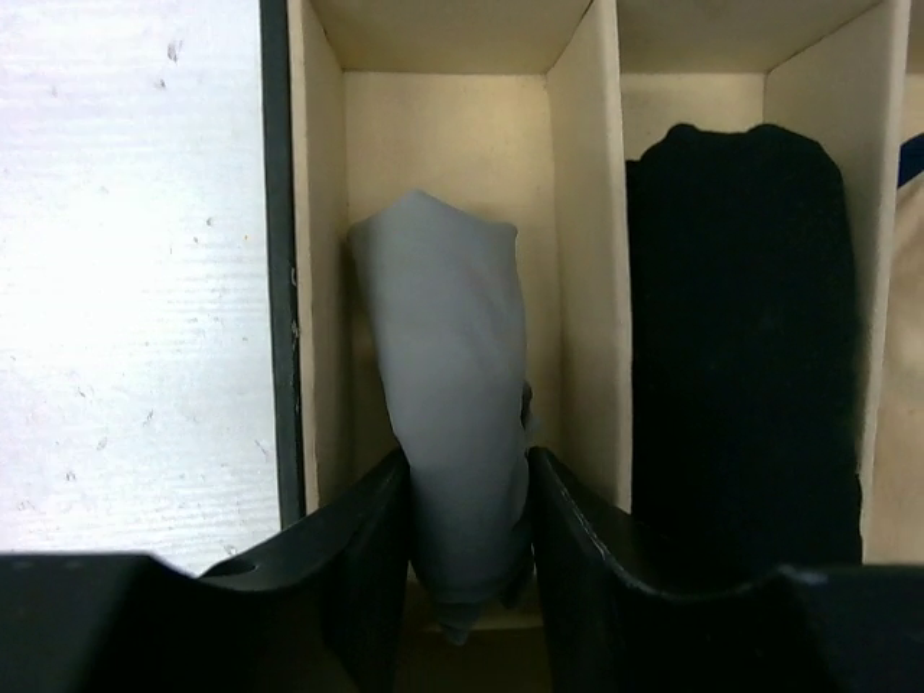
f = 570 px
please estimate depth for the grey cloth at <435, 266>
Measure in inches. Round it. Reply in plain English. The camera is separated from the grey cloth at <435, 266> by 5 inches.
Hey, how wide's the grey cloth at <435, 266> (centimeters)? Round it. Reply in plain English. Side to side, the width of the grey cloth at <435, 266> is about 3 centimeters.
